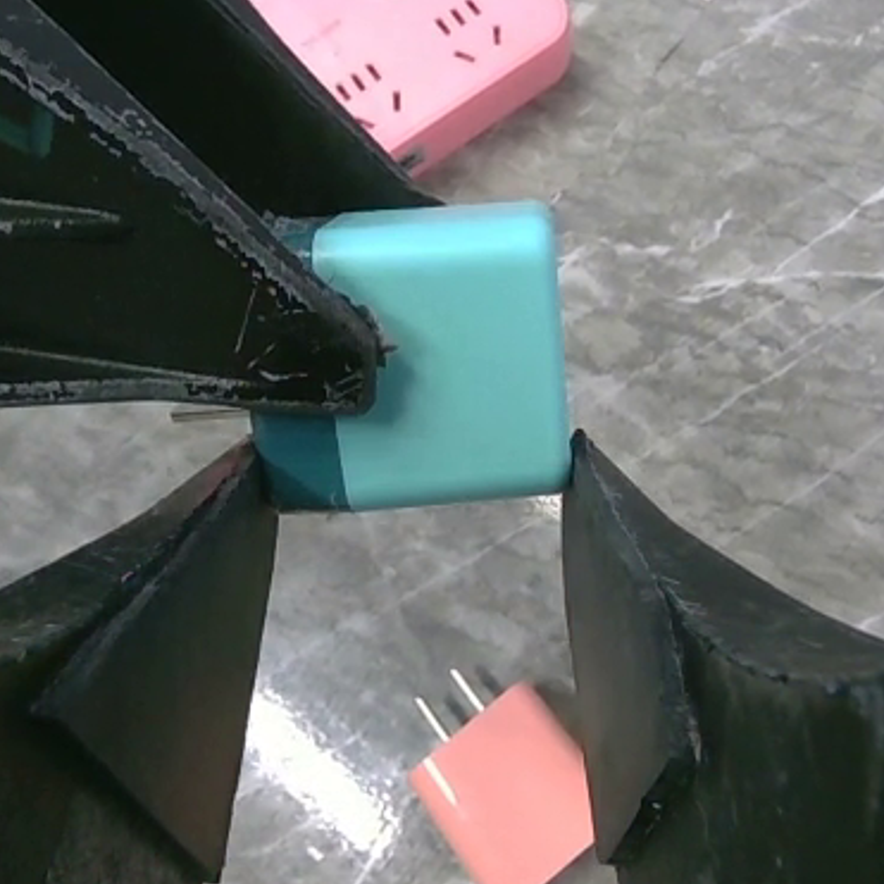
### If the teal plug and the pink triangular socket block seen at (x=427, y=44) were towed in a line straight toward the camera, would the teal plug be in front?
a. yes b. no
a

### With image rows numbered from the top starting at zero, is the row number of the pink triangular socket block seen at (x=427, y=44) larger than that of the teal plug?
a. no b. yes
a

### A list sorted from nearest to farthest from the camera puts the pink triangular socket block seen at (x=427, y=44) before the teal plug. Is that order wrong or correct?
a. correct b. wrong
b

